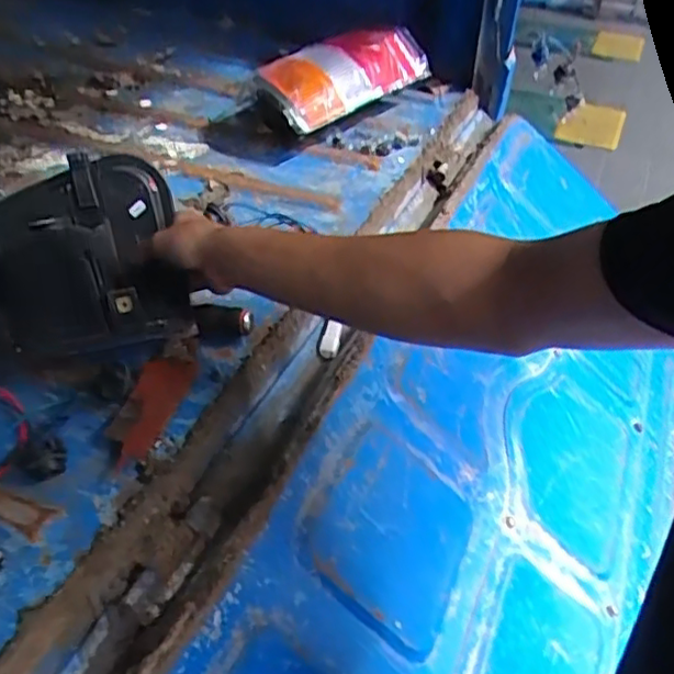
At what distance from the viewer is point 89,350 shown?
57.3cm

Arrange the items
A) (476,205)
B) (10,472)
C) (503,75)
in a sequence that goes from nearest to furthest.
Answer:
(10,472) → (476,205) → (503,75)

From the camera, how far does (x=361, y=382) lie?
64.6cm

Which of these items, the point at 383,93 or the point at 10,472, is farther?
the point at 383,93

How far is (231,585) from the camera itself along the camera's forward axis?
0.483 meters

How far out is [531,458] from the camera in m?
0.740

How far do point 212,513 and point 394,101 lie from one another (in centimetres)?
72.5

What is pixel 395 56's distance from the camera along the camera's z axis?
3.336 ft

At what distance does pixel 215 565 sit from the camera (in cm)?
48.9

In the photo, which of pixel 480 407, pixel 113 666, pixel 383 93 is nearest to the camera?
pixel 113 666

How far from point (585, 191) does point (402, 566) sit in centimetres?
73.8

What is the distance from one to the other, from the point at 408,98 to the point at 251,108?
241 mm

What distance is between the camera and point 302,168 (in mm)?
907

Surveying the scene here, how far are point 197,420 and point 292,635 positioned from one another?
183 millimetres

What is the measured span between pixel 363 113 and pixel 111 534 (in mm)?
699

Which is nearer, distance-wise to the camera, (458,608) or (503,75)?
(458,608)

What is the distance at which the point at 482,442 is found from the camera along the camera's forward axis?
27.67 inches

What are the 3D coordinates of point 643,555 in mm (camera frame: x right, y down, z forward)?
(333, 238, 760)

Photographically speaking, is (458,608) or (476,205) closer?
(458,608)

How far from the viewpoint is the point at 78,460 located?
21.39 inches

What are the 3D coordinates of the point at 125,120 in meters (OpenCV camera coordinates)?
(-0.301, -0.309, 0.999)

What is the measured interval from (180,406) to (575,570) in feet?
1.365

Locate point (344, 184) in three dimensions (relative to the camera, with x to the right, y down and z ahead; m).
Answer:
(0.009, -0.191, 0.879)
